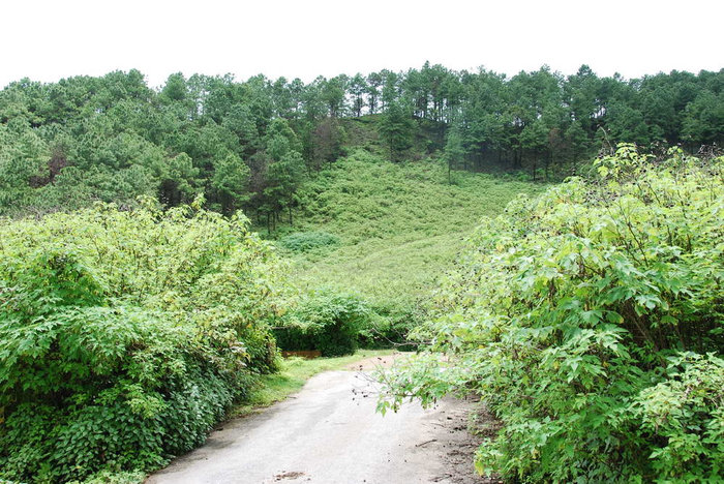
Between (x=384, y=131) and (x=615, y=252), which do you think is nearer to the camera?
(x=615, y=252)

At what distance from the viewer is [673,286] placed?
3402 millimetres

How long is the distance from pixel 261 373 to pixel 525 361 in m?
9.52

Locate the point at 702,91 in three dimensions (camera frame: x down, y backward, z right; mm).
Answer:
(-18165, -55656, 41136)

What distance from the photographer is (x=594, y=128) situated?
2398 inches

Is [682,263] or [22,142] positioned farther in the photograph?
[22,142]

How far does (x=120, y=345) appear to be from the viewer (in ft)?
20.8

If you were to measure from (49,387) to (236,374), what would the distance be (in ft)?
13.1

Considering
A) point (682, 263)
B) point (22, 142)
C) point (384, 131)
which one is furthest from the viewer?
point (384, 131)

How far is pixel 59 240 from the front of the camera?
6.94 meters

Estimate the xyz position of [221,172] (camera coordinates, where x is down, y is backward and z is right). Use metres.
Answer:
(-6.07, -40.09, -12.19)

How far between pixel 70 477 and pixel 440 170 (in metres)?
53.1

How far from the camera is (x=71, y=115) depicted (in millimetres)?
50062

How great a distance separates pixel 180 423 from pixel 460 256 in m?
5.78

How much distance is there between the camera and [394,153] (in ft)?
200

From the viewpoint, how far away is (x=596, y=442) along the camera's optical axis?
12.9 ft

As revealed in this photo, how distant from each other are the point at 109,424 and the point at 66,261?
97.0 inches

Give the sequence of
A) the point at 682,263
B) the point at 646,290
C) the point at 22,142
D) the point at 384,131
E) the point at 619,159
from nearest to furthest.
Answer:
the point at 646,290 < the point at 682,263 < the point at 619,159 < the point at 22,142 < the point at 384,131

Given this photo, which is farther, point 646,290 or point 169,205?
point 169,205

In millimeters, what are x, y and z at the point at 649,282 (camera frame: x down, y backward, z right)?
(301, -3395, 2113)

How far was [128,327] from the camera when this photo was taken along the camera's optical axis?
6.46 meters

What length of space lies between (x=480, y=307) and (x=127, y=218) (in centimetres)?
880

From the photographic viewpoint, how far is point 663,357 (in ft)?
12.3
